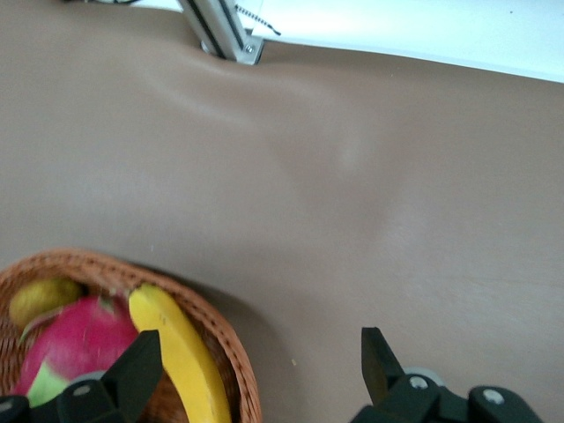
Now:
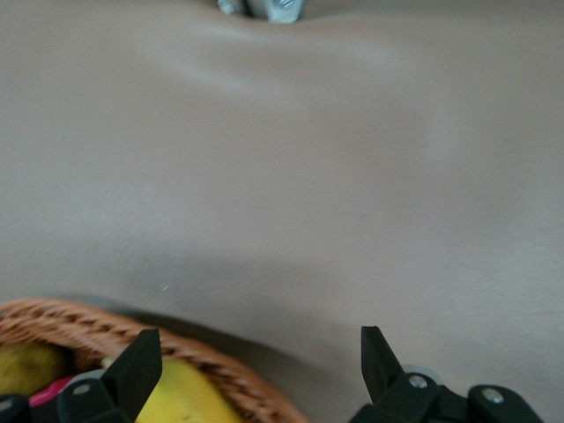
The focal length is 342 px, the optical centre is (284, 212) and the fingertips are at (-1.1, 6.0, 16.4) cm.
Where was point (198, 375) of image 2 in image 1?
[169, 296]
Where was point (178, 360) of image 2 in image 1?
[157, 288]
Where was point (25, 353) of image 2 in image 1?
[60, 283]
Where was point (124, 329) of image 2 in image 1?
[124, 270]
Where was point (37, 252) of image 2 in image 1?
[60, 218]
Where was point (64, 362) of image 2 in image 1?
[83, 293]
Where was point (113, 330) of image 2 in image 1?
[117, 270]
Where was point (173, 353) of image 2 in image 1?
[154, 284]
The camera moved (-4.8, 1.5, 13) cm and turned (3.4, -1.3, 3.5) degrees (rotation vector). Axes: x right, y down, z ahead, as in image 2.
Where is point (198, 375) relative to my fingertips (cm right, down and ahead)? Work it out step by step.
Match in image 1: (169, 296)
Lens distortion: small
Corrected for the turn = (169, 296) rotated by (-3.4, 1.3, -3.5) degrees = (182, 324)
Shift in y = 324 - 375 = -51 px
Pixels from centre = 324 - 212 = 112 px
Depth = (focal length · move down - pixels from centre · move ahead) / shift = (342 · 1.5 - 112 · 13) / (-51) = (513 - 1456) / (-51) = -943 / (-51) = 18.5 cm
Right of the camera = (x - centre x) · depth / focal length = (198 - 284) · 18.5 / 342 = -4.7 cm
Down from the camera = (y - centre y) · depth / focal length = (375 - 212) · 18.5 / 342 = 8.8 cm
From the fingertips = (right, down, depth) - fingertips = (-4.7, 8.8, 18.5) - (-1.1, 6.0, 16.4) = (-3.6, 2.8, 2.1) cm
If I closed now, would that point be between the fingertips? no
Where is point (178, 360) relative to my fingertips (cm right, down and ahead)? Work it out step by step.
Match in image 1: (157, 288)
Lens distortion: small
Corrected for the turn = (157, 288) rotated by (-3.4, 1.3, -3.5) degrees = (169, 316)
Shift in y = 316 - 360 = -44 px
Pixels from centre = 316 - 212 = 104 px
Depth = (focal length · move down - pixels from centre · move ahead) / shift = (342 · 1.5 - 104 · 13) / (-44) = (513 - 1352) / (-44) = -839 / (-44) = 19.1 cm
Right of the camera = (x - centre x) · depth / focal length = (178 - 284) · 19.1 / 342 = -5.9 cm
Down from the camera = (y - centre y) · depth / focal length = (360 - 212) · 19.1 / 342 = 8.3 cm
From the fingertips = (right, down, depth) - fingertips = (-5.9, 8.3, 19.1) - (-1.1, 6.0, 16.4) = (-4.8, 2.3, 2.7) cm
If I closed now, would that point be between the fingertips? no
